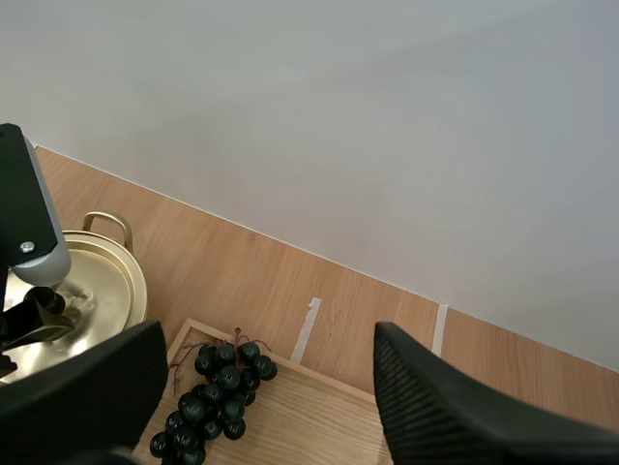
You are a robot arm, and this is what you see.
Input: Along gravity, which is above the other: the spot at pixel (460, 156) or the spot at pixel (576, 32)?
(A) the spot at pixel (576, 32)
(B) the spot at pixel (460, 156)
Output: (A)
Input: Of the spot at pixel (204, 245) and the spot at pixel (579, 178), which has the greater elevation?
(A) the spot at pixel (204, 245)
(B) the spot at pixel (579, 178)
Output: (B)
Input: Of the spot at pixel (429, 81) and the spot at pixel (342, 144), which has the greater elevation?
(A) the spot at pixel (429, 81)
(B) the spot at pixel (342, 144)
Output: (A)
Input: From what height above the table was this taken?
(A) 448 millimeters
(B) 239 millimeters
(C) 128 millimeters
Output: (A)
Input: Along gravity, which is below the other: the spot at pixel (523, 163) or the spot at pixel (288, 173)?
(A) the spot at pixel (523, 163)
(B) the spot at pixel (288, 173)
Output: (B)
